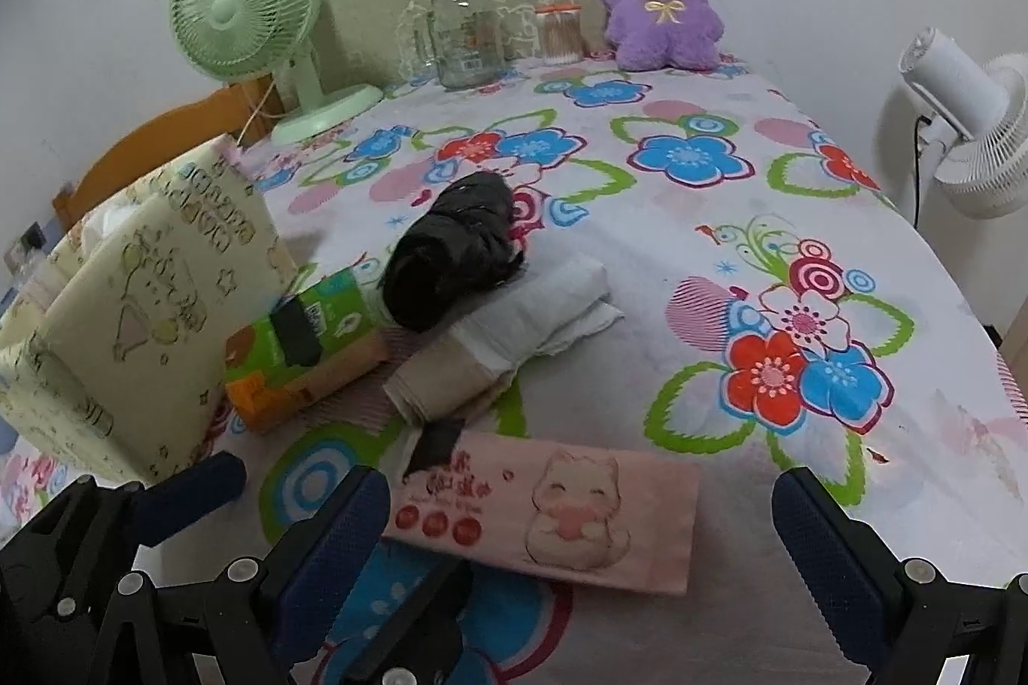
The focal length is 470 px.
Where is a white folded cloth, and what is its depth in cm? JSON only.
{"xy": [542, 317], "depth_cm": 17.3}
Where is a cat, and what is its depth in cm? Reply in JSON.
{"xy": [561, 512], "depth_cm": 11.9}
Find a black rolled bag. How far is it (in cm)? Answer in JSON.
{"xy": [452, 260], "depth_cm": 16.2}
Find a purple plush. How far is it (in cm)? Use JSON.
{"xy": [663, 4], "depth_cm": 41.4}
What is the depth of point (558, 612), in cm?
10.8
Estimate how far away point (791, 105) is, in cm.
35.6
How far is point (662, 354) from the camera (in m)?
0.167
